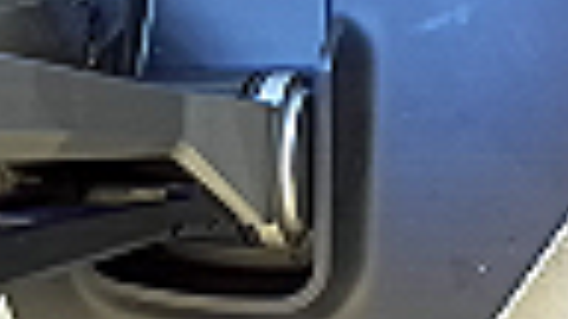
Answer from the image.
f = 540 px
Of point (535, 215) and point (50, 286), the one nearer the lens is point (535, 215).
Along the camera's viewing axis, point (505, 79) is 369 millimetres out.
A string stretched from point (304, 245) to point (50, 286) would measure 249 millimetres.
